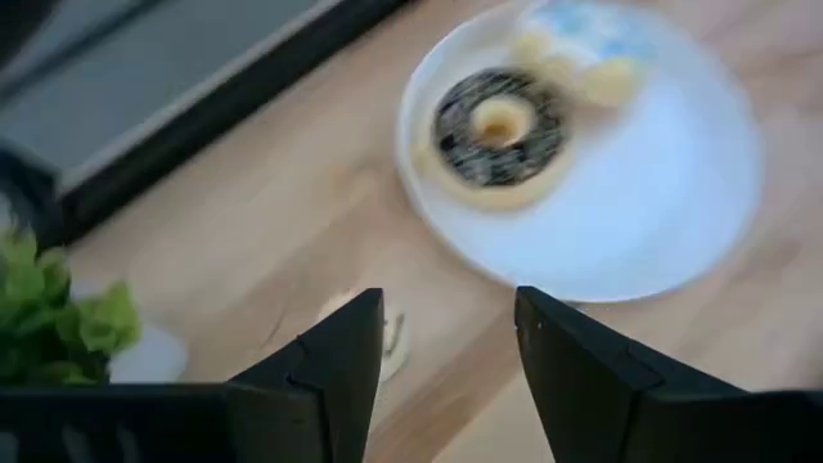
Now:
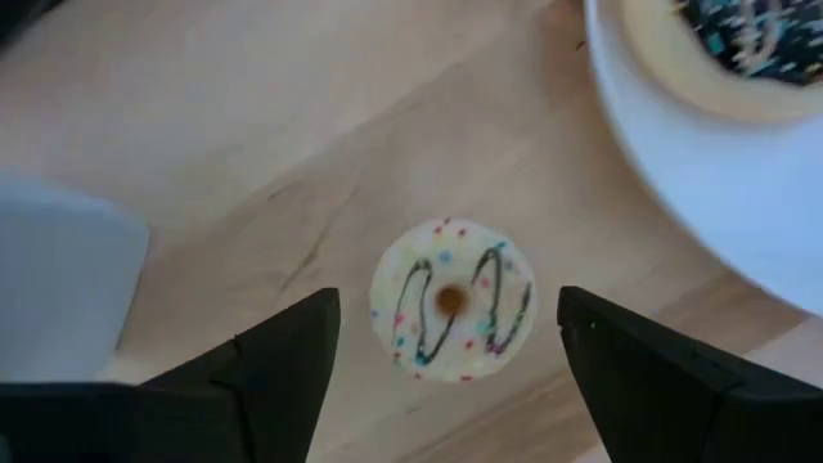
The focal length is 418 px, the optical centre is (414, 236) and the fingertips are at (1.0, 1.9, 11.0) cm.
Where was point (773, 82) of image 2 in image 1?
[494, 186]
